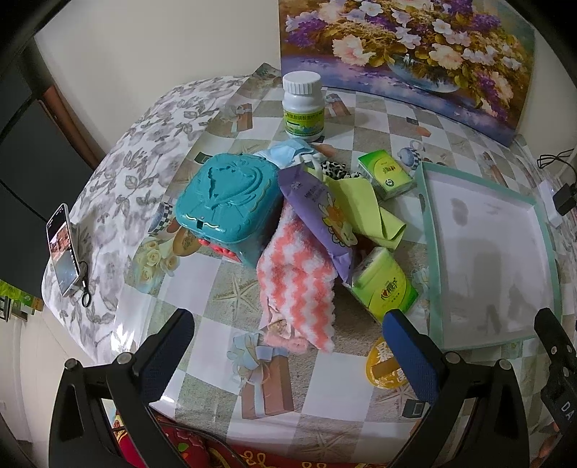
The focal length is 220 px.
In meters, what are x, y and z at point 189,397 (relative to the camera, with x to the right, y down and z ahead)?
(-0.103, 0.158, 0.175)

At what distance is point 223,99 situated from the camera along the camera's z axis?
0.402m

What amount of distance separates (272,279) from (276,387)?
106 millimetres

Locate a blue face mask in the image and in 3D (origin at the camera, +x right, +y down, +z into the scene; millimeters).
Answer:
(284, 151), at (-3, -118, 254)

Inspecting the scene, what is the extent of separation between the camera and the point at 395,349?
87 millimetres

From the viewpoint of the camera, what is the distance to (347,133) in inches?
12.33

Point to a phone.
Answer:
(63, 248)

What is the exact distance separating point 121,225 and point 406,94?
1.974 feet

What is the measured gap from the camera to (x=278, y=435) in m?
0.154

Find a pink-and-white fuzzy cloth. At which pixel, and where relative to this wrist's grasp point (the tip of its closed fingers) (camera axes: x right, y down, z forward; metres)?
[299,278], offset (0.010, -0.008, 0.056)

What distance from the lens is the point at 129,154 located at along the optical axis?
361mm

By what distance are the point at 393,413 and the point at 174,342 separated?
20.8 centimetres

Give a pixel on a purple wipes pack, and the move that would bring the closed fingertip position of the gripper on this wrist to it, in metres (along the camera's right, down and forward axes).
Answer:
[321, 205], offset (0.025, -0.066, 0.030)

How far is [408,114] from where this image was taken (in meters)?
0.333

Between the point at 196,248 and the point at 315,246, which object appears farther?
the point at 196,248

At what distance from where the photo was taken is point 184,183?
0.940ft

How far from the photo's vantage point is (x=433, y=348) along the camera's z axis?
0.067 m

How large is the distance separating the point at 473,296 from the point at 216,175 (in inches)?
12.11

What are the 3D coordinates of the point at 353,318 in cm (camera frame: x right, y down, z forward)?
(6.6, 7.1, 20.4)

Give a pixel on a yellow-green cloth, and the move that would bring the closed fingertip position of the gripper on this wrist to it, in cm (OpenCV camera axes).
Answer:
[364,209], offset (7.0, -6.9, 5.9)

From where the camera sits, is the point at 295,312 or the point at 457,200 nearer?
the point at 295,312

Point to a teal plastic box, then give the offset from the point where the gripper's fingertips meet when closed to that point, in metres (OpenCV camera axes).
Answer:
(223, 201), offset (-0.050, -0.070, 0.034)

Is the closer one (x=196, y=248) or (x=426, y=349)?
(x=426, y=349)
